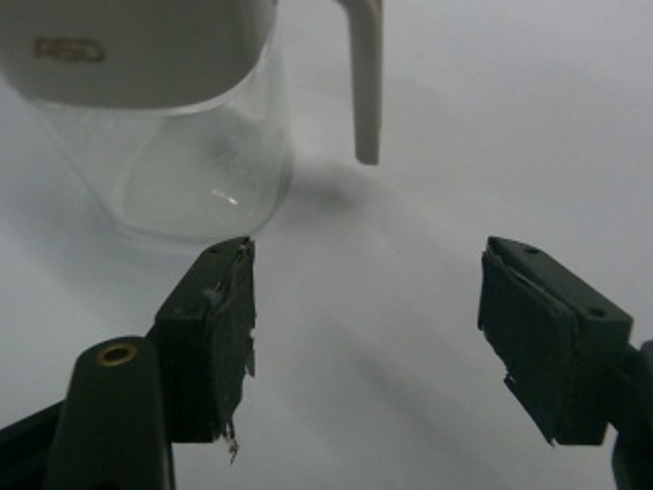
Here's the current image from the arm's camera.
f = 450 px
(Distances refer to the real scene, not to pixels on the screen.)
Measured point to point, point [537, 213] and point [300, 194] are 9.7 cm apart.
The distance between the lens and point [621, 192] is 18.4 cm.
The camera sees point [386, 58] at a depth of 23.3 cm.
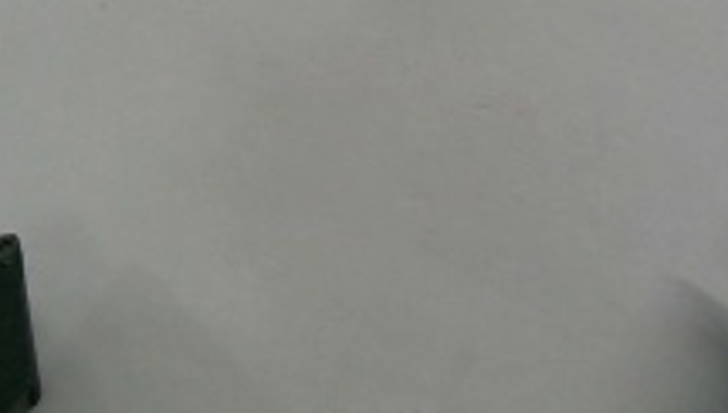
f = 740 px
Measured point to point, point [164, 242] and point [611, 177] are 7.2 cm apart.
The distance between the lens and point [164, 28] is 12.6 cm.
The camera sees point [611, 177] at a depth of 12.1 cm.
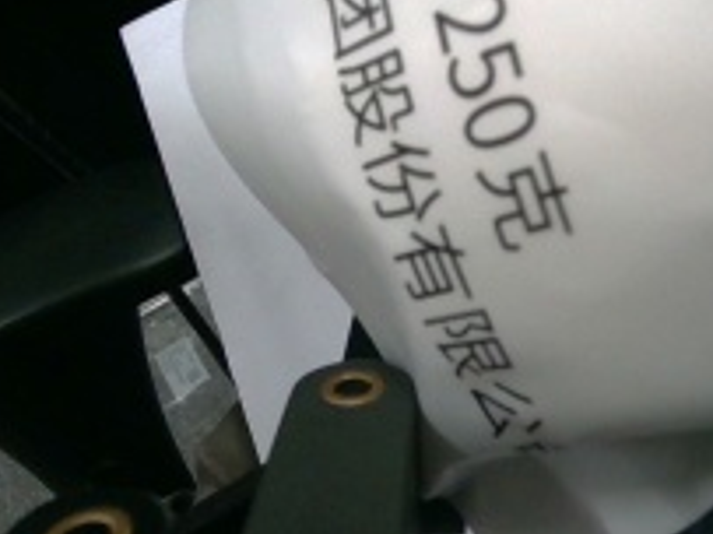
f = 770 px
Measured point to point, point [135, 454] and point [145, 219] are 15.9 cm apart.
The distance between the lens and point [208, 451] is 35.9 cm.
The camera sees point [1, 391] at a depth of 38.3 cm.
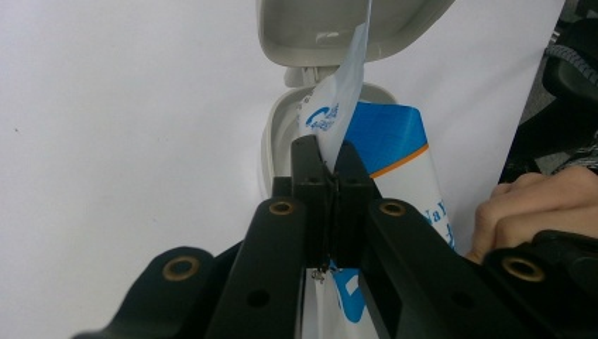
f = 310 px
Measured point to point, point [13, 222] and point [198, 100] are 15.6 cm apart.
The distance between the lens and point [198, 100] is 24.7 cm.
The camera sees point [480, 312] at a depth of 4.9 cm.
